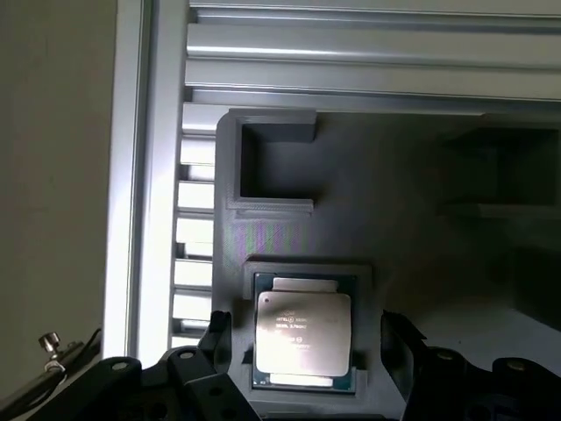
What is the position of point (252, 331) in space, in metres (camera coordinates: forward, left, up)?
(0.165, 0.013, -0.056)

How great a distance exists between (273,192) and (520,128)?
0.101 meters

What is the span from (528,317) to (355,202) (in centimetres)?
9.7

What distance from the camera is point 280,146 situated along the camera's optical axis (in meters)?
0.164

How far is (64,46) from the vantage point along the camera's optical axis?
1072 mm

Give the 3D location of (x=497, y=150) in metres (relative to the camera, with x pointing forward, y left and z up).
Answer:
(0.157, -0.100, 0.029)

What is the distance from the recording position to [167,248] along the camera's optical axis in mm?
177

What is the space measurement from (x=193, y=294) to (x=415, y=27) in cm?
17.3

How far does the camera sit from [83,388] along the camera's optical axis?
0.269ft

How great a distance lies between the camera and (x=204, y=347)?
0.361ft

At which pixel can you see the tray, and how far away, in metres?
(394, 219), 0.161 metres

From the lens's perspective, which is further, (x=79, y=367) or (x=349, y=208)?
(x=79, y=367)

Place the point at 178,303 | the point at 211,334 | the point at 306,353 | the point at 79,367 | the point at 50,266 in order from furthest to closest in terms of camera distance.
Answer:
the point at 50,266
the point at 79,367
the point at 178,303
the point at 306,353
the point at 211,334

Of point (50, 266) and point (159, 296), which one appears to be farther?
point (50, 266)

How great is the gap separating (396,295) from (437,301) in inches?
0.77

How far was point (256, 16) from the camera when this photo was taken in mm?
172

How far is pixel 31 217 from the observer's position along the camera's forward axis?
1.077 m

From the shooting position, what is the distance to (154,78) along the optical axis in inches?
6.95
